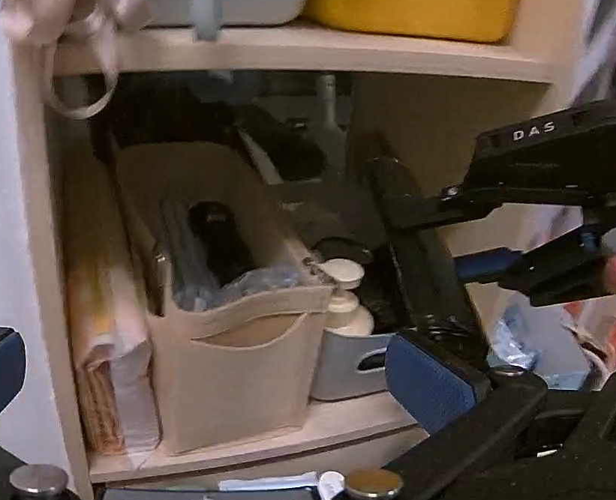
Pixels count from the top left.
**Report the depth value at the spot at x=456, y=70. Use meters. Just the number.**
0.384

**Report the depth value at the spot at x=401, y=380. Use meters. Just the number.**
0.136

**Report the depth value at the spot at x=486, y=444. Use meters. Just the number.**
0.078

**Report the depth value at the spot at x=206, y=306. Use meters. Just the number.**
0.422

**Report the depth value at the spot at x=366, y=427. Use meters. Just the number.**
0.559

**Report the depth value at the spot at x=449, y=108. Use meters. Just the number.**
0.564

